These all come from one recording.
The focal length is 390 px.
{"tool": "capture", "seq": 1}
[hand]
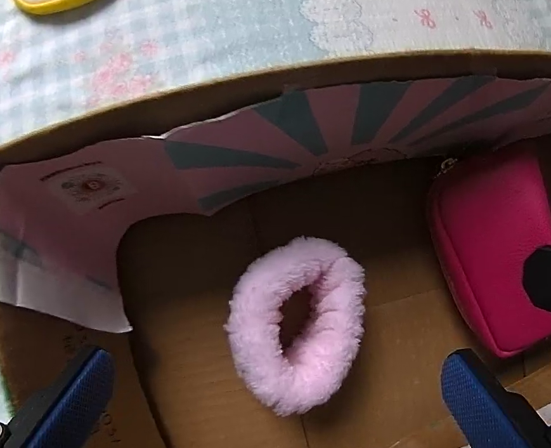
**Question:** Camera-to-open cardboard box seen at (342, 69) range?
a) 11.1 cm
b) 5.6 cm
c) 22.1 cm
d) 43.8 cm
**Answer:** a

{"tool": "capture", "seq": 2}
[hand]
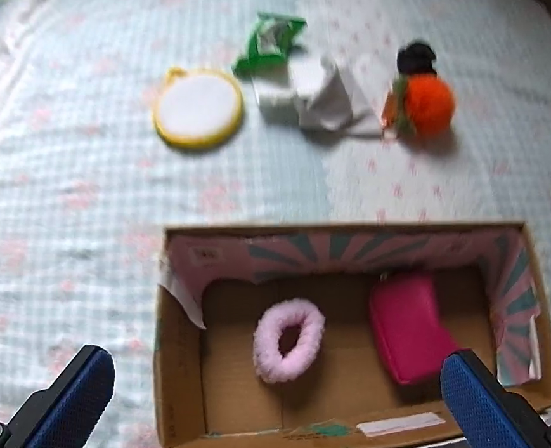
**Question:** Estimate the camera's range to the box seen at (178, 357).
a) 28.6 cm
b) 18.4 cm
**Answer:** a

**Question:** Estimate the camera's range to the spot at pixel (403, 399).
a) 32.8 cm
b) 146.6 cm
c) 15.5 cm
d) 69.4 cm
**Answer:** a

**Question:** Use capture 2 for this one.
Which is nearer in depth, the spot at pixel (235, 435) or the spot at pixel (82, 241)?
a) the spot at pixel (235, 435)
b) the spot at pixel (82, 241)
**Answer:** a

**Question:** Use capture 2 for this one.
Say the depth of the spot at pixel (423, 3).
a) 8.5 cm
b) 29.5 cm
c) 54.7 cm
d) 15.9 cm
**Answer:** c

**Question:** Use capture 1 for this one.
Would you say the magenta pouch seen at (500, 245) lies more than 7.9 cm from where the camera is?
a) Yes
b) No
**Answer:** a

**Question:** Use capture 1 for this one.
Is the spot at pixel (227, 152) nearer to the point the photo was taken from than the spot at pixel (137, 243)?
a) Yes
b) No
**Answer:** a

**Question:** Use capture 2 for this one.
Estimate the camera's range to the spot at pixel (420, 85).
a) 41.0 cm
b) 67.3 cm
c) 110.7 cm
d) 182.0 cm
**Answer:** a

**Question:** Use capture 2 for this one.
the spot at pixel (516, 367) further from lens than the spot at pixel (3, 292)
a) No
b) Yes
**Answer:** a

